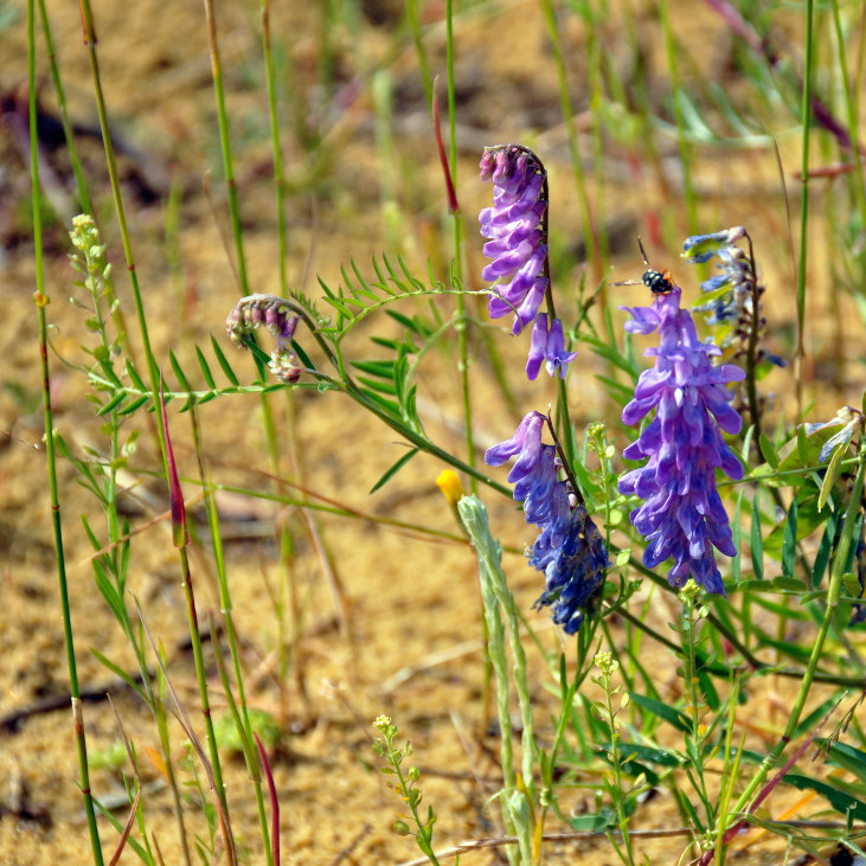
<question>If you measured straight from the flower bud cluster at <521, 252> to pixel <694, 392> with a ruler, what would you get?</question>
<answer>roughly 43 mm</answer>
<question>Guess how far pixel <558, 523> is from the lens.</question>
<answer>roughly 348 mm</answer>
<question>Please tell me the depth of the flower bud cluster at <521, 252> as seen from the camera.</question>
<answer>roughly 342 mm</answer>
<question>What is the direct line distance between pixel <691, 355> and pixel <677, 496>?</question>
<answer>roughly 28 mm</answer>
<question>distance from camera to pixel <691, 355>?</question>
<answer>roughly 327 mm</answer>
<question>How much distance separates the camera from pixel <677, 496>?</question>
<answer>roughly 340 mm</answer>
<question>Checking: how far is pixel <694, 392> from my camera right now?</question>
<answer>roughly 329 mm</answer>
